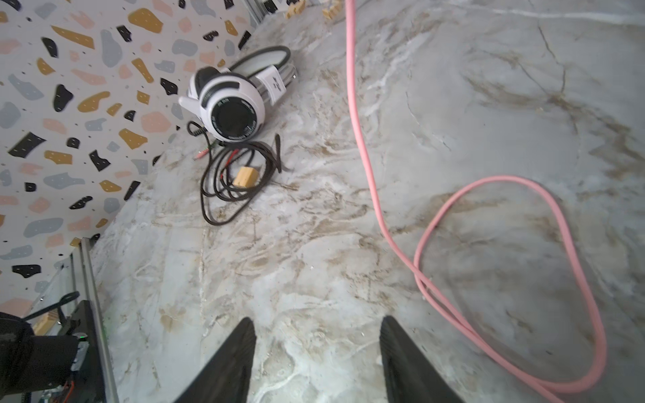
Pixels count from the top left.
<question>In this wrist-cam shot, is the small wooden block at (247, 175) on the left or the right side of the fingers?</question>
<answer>Left for the small wooden block at (247, 175).</answer>
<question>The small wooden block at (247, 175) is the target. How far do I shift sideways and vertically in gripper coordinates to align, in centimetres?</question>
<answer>Shift 10.0 centimetres to the left and 3.4 centimetres down.</answer>
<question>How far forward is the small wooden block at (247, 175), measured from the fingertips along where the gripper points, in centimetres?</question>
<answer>About 25.5 centimetres.</answer>
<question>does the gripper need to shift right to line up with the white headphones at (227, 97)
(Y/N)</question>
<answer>N</answer>
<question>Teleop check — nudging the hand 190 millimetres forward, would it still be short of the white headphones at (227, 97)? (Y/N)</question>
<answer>Y</answer>
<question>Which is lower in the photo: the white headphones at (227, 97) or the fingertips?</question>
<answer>In the photo, the fingertips appear lower than the white headphones at (227, 97).</answer>
